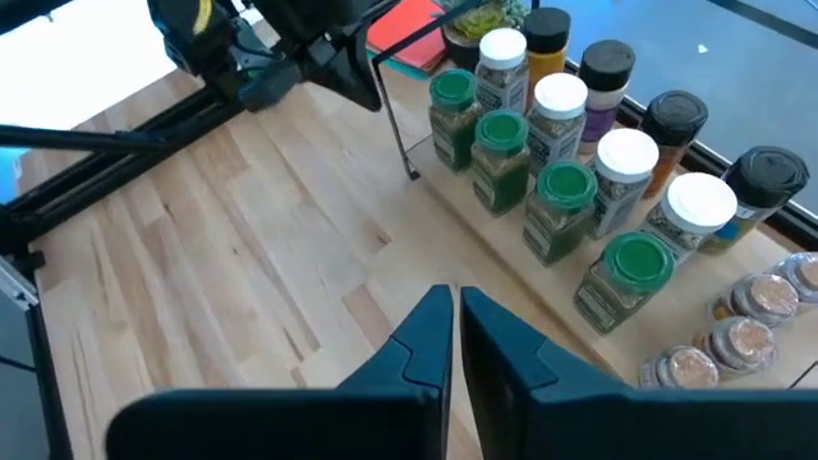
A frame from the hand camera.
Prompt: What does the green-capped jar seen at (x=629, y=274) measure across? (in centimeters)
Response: 5 cm

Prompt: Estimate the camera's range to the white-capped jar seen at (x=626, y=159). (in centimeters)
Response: 32 cm

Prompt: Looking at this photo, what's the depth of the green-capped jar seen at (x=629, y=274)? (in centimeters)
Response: 28 cm

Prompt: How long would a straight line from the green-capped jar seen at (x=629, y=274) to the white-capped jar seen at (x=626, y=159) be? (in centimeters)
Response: 9 cm

